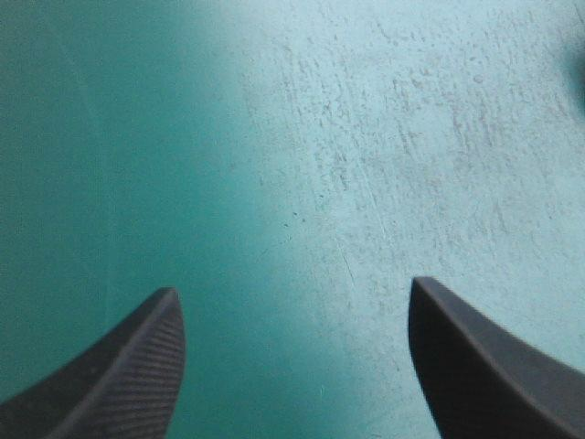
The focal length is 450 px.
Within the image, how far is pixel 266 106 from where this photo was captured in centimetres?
45.4

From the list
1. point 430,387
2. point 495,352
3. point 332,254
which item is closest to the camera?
point 495,352

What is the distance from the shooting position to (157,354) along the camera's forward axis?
0.10m

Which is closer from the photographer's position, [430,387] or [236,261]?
[430,387]

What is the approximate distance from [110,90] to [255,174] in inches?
7.26

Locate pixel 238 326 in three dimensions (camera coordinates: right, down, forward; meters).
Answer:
(-0.043, 0.111, 0.385)

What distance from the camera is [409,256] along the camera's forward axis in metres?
0.39

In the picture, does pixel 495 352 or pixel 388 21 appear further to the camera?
pixel 388 21

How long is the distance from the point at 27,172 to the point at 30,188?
1.9cm

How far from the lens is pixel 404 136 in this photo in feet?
1.41

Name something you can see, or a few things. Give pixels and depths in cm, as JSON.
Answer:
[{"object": "teal-green cover", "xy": [138, 137], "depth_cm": 45.4}]

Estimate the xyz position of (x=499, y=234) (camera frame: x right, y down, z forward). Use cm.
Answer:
(18.2, 3.3, 39.3)

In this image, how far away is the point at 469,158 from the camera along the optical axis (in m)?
0.42

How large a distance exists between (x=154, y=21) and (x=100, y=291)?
294 mm

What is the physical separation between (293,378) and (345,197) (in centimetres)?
16.2

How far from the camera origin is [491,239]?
0.39 meters

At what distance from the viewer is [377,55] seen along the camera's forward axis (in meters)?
0.46

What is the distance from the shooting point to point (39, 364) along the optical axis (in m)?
0.39
